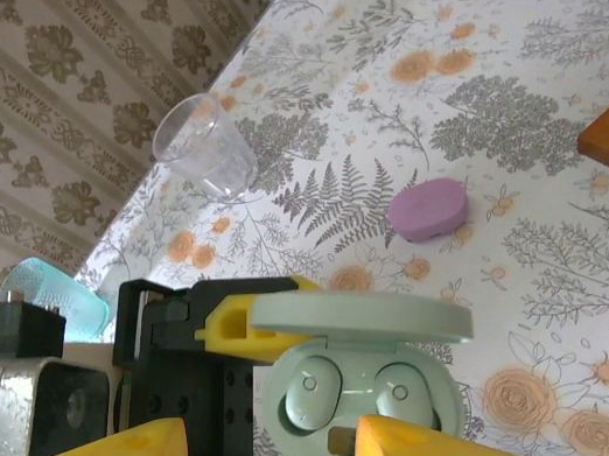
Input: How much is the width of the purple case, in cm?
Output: The purple case has a width of 5.7 centimeters.
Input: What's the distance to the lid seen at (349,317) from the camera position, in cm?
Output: In camera coordinates, the lid seen at (349,317) has a depth of 10.6 centimeters.
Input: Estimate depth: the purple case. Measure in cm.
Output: The purple case has a depth from the camera of 34.7 centimeters.
